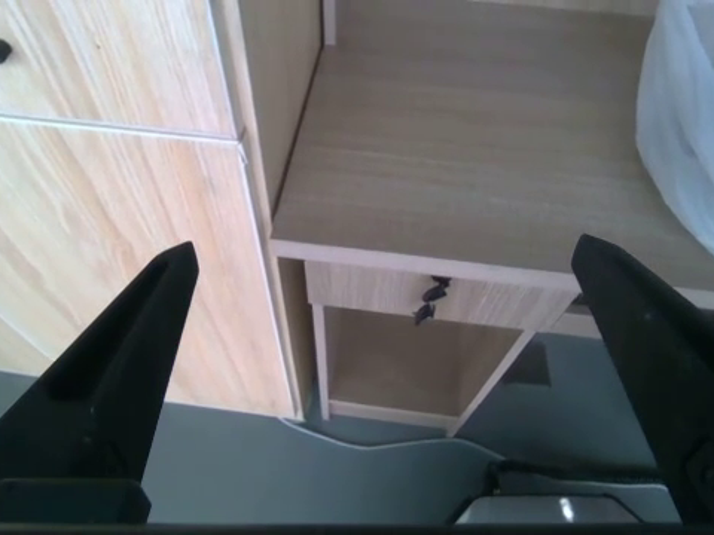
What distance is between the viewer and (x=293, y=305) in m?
0.67

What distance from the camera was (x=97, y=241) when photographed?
20.71 inches

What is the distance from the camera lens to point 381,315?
3.588 feet

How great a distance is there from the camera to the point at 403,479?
1.04 metres

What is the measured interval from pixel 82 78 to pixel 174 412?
0.90 m

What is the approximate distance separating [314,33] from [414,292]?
13.32 inches

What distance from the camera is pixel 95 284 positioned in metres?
0.61

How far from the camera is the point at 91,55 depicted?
1.092ft

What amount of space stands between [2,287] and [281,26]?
526 mm

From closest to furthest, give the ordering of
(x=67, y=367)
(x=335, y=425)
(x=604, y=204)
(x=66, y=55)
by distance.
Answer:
(x=67, y=367)
(x=66, y=55)
(x=604, y=204)
(x=335, y=425)

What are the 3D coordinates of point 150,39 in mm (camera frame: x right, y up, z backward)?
(-135, 150, -319)

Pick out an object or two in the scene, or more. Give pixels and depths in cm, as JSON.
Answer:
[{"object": "key", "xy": [427, 308], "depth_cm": 52.9}]

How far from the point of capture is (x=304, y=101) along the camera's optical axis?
587 millimetres

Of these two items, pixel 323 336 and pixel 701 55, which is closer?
pixel 701 55

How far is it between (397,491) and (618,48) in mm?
884

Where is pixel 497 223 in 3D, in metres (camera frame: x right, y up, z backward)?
(0.141, 0.043, -0.498)

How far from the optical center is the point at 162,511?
3.224 ft

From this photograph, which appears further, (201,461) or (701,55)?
(201,461)
